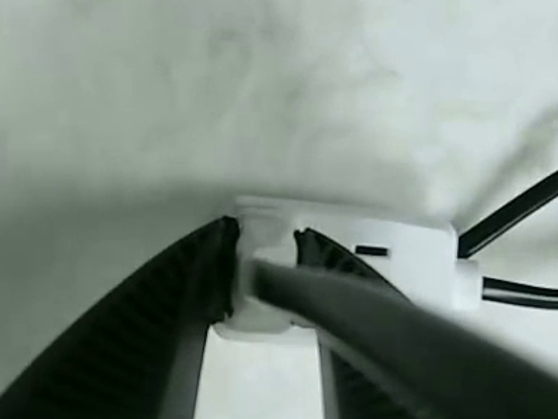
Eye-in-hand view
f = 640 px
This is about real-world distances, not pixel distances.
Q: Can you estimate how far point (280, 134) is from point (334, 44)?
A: Best guess: 2.3 cm.
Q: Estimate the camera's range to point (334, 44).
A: It's 14.1 cm away.
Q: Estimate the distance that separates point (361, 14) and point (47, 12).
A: Best guess: 6.8 cm.
